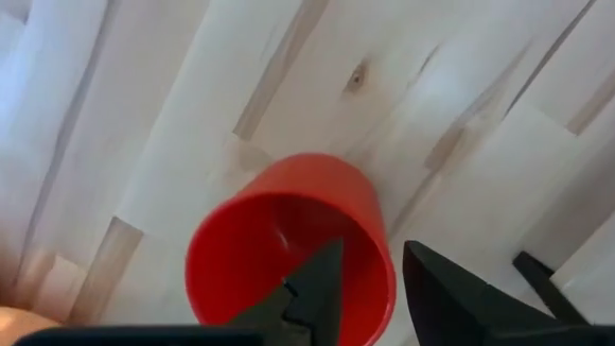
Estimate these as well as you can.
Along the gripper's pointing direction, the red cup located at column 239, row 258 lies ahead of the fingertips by 6 cm.
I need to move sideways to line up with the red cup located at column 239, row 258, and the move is 6 cm to the left.
